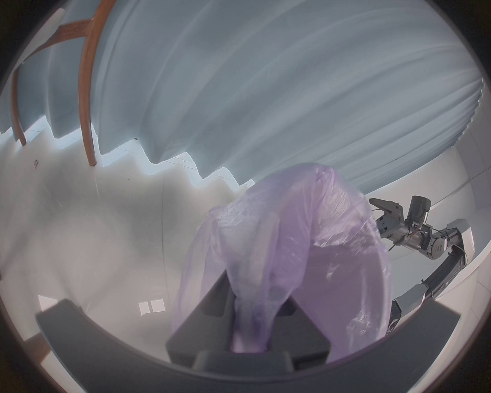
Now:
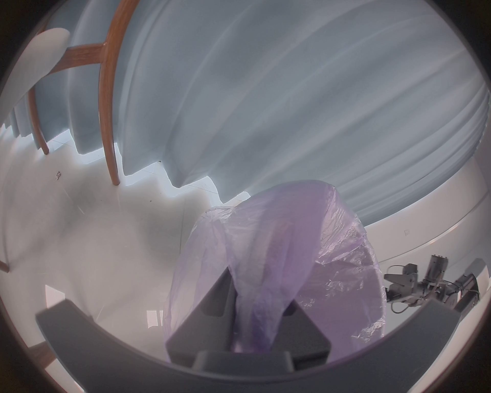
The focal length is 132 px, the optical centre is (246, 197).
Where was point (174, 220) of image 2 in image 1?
[153, 197]
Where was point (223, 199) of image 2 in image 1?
[203, 175]
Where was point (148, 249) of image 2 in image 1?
[130, 228]
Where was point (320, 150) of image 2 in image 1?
[297, 124]
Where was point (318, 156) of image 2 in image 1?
[295, 130]
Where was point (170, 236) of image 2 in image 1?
[151, 213]
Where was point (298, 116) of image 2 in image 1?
[274, 88]
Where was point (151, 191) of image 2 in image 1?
[128, 170]
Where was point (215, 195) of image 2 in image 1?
[195, 171]
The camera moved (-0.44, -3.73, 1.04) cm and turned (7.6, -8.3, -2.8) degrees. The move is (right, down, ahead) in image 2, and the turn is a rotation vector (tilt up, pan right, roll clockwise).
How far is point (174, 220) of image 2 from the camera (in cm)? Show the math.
Same point in image 1: (153, 197)
Lens distortion: too large to triangulate
Depth: about 42.2 cm
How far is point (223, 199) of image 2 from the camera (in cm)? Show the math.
Same point in image 1: (203, 175)
Lens distortion: small
Corrected for the turn = (203, 175) rotated by (-7.6, 8.3, 2.8) degrees = (224, 192)
Disparity in y = 192 - 199 = -7 px, too small to triangulate
Depth: about 57.2 cm
